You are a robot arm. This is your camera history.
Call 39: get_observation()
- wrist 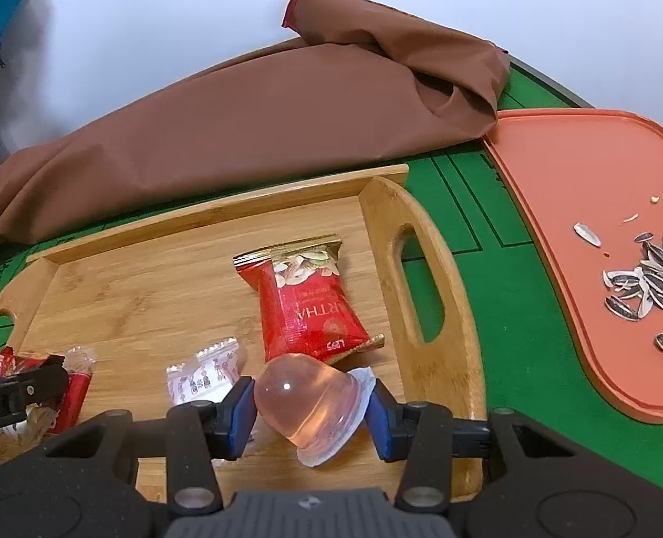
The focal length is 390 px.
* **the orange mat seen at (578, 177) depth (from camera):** 289mm.
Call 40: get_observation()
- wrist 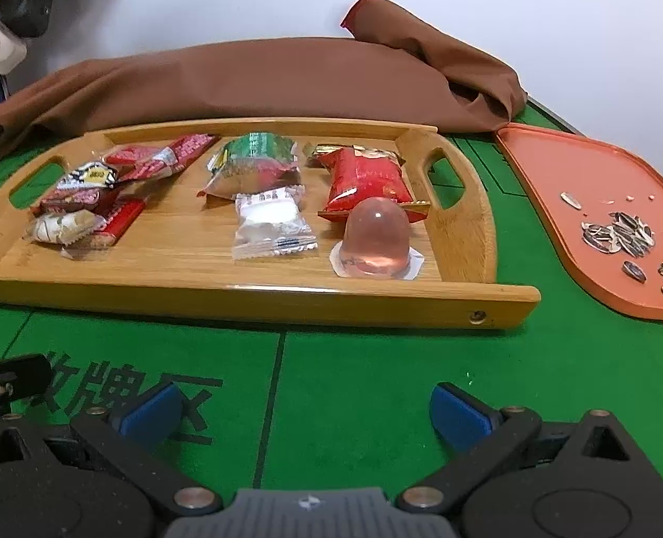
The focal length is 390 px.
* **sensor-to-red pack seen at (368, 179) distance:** 221mm.
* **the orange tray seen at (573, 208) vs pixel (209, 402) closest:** Pixel (209, 402).
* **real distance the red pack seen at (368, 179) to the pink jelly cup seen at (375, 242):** 48mm.
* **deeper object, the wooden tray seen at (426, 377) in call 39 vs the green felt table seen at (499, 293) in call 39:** The green felt table.
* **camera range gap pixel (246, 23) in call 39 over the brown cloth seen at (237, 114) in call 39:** 317mm.
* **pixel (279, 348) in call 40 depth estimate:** 176mm.
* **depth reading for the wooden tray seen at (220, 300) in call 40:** 171mm.
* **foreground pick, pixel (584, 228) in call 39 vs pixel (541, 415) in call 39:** Pixel (541, 415) in call 39.
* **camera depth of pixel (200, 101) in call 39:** 384mm.
